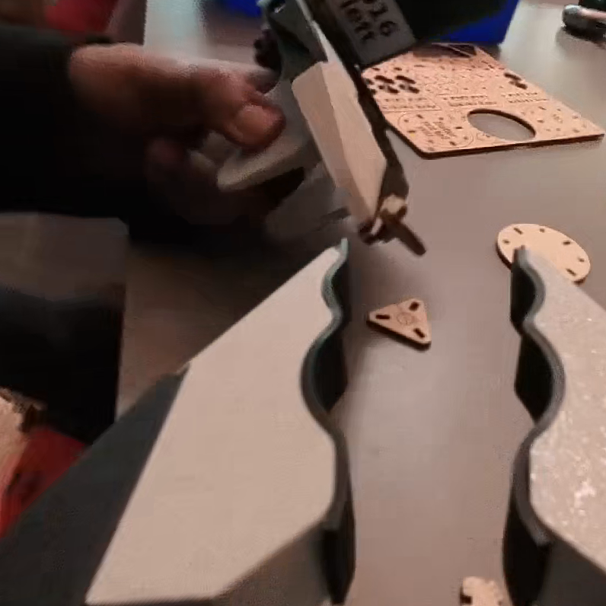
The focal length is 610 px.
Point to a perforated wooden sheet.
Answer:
(484, 111)

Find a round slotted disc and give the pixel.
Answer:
[537, 240]

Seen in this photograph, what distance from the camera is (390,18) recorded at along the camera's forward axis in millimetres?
290

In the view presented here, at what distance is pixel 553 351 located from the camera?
0.092 m

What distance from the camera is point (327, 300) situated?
0.112 metres

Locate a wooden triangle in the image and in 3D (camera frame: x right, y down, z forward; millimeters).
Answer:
[400, 321], at (46, 8, 265)

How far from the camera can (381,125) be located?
0.283 m

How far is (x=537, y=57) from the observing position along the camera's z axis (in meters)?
0.584
